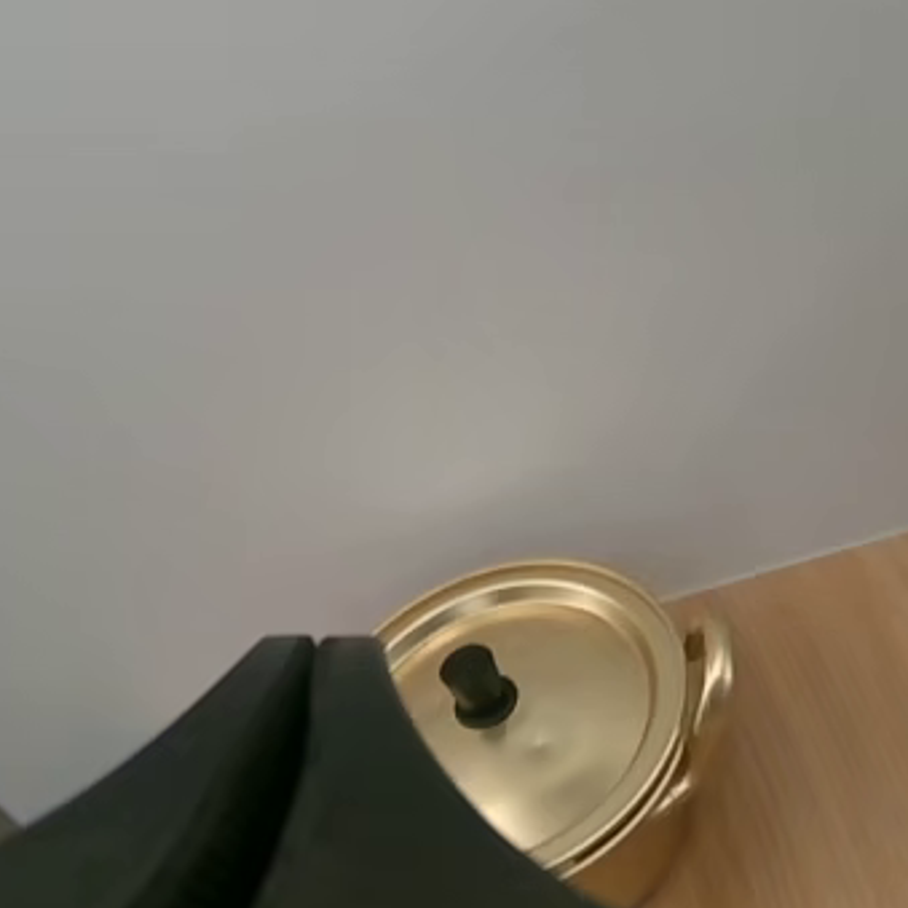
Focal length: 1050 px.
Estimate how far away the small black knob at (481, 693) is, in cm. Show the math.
Real size: about 3.4 cm
Endpoints: (458, 648), (497, 725)
Apparent size = sqrt((497 - 458)^2 + (725 - 648)^2) = 86 px
Distance from the camera = focal length * real size / apparent size = 1050 * 3.4 / 86 = 41.5 cm
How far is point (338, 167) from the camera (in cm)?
41.8
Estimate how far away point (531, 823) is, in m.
0.379
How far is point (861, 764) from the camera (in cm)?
42.7
